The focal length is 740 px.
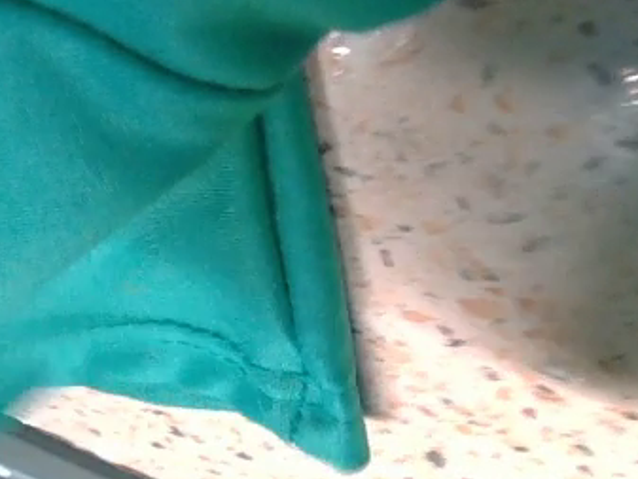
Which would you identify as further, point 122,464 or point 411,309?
point 122,464

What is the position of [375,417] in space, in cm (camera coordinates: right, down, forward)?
(1.0, 3.0, 12.3)

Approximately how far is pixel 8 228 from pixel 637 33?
8.1 cm

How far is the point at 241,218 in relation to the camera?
3.83 inches

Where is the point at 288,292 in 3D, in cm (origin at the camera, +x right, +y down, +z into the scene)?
(-0.4, 0.7, 10.3)

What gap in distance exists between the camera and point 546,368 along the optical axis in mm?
97

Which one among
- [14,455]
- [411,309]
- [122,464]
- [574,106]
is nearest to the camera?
[574,106]

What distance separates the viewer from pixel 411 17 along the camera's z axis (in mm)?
72

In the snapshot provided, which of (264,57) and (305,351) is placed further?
(305,351)

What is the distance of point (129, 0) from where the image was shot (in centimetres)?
7.7

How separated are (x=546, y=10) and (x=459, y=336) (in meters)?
0.05

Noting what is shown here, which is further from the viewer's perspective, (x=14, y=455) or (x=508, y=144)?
(x=14, y=455)

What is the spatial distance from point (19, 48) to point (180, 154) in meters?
0.02

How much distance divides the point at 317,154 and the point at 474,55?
24 millimetres

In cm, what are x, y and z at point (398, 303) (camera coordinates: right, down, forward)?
(1.1, 0.9, 10.1)

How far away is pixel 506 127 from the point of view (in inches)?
2.96

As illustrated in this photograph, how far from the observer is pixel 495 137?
7.7 cm

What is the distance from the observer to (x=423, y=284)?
9.6 cm

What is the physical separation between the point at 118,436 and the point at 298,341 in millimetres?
89

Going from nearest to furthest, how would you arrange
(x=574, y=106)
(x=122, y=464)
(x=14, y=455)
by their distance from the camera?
(x=574, y=106) < (x=122, y=464) < (x=14, y=455)

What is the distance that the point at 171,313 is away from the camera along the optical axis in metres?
0.11

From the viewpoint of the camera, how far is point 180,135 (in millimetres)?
87

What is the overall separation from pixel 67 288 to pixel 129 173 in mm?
34
